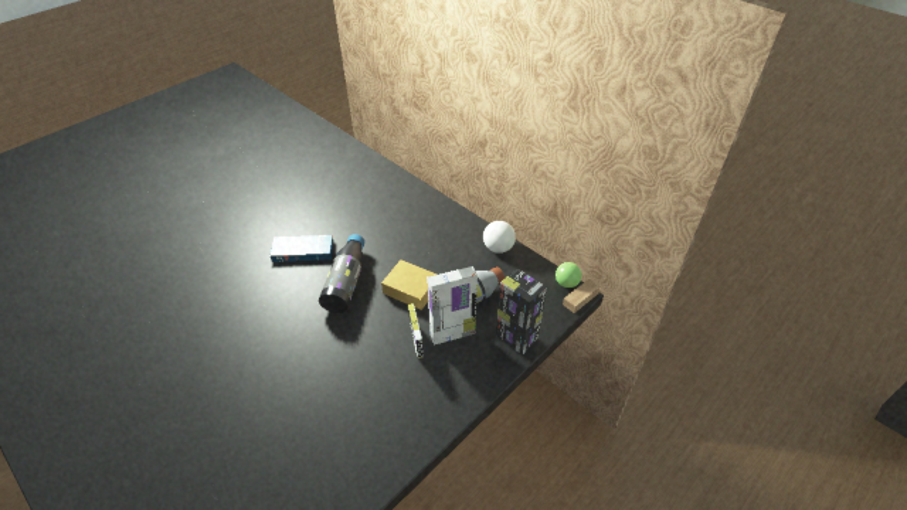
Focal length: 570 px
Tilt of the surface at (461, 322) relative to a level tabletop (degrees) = 90
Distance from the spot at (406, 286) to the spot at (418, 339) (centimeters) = 12.5
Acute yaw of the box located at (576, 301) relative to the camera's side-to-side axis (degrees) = 42
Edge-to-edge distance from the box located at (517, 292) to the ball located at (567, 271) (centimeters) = 10.6
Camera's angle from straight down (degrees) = 44
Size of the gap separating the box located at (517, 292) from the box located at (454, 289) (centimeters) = 3.2
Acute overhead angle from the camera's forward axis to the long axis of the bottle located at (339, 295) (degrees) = 9
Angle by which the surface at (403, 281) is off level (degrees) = 0
